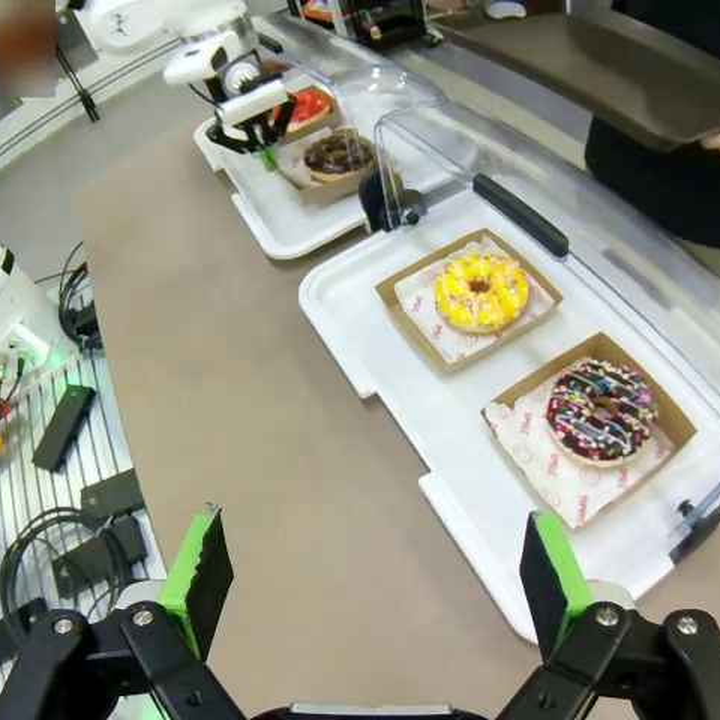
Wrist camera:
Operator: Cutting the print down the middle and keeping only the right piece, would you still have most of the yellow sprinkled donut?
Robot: Yes
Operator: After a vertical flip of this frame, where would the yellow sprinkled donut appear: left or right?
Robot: Right
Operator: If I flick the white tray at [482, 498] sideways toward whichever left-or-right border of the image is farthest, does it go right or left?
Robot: Left
